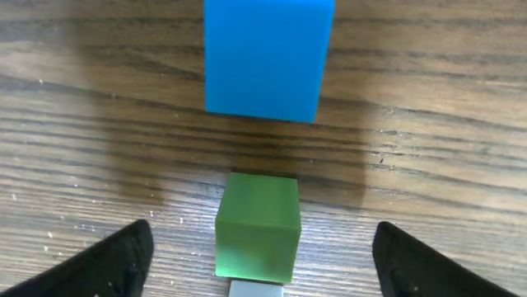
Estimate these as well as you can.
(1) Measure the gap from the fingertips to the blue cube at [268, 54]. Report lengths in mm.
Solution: Around 65 millimetres.
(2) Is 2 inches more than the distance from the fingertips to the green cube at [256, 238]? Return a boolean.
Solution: True
